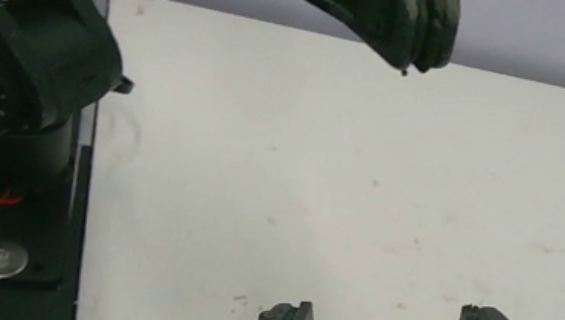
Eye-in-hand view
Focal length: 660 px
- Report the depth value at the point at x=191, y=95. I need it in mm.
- 637 millimeters
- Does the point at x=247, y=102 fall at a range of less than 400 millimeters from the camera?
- nope
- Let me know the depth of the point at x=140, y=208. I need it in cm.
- 52.6 centimeters
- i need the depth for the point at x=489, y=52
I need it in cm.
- 82.5 centimeters
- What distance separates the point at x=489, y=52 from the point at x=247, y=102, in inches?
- 13.8 inches
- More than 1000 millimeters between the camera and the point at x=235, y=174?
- nope
